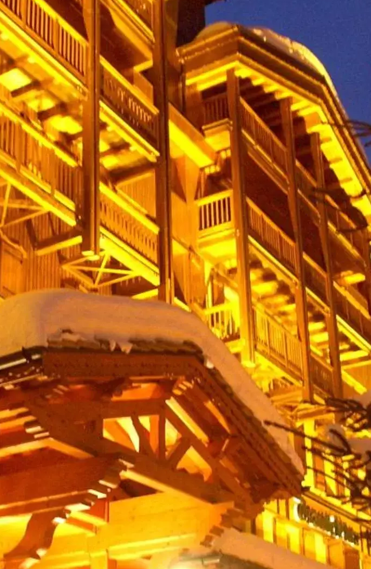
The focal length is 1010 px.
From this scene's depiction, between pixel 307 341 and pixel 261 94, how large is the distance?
7.98 metres

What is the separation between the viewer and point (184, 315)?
1238 cm

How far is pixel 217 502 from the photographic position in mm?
13353

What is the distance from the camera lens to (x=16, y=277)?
17.9m

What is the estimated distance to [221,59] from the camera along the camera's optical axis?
85.6 feet

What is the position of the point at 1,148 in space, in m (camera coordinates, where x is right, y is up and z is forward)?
(-2.83, 2.06, 15.93)

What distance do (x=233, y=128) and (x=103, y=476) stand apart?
48.7 ft

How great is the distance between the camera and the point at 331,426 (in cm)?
533

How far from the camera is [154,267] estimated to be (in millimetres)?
19652

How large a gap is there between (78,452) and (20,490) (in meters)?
1.10

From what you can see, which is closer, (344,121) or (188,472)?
(344,121)

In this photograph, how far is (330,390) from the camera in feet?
90.3

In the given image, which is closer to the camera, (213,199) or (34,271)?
(34,271)

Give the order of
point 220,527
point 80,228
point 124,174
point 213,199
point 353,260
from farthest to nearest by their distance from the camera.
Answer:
1. point 353,260
2. point 213,199
3. point 124,174
4. point 80,228
5. point 220,527

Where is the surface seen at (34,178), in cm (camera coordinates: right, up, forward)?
(-239, 165, 1628)

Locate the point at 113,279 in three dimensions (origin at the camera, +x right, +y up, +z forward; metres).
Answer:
(-1.36, 0.08, 19.27)

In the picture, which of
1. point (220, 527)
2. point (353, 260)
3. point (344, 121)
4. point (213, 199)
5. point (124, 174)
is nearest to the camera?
point (344, 121)

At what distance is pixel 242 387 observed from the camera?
13.3 meters

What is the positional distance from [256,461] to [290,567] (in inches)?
165

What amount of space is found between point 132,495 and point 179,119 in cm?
1187

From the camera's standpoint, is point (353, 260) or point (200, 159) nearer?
point (200, 159)

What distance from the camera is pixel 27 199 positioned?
17.4 meters

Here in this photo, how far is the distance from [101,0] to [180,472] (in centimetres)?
1063
